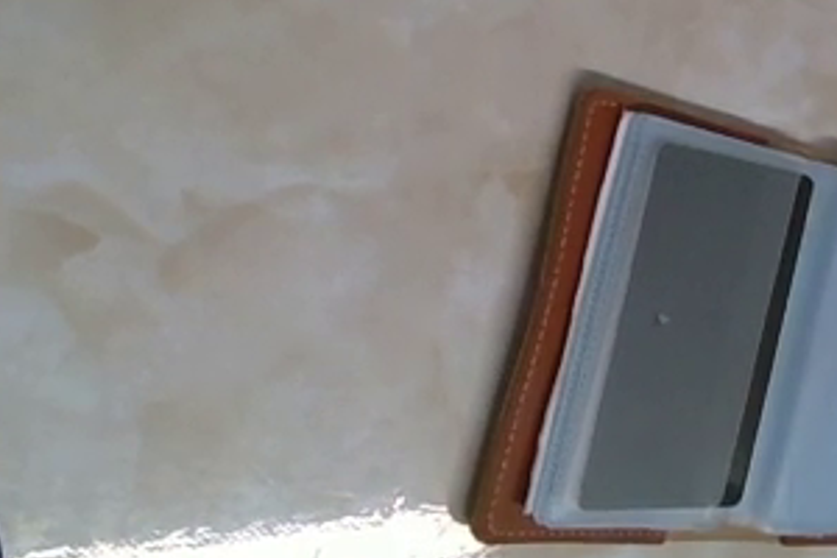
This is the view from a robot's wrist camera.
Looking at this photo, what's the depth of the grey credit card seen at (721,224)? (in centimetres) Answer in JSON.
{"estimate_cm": 26.1}
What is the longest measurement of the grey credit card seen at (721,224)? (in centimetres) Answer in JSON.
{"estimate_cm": 8.4}
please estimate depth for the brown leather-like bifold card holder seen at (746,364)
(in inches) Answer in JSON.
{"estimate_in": 10.7}
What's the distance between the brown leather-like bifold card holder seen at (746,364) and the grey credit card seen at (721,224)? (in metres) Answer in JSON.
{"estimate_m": 0.038}
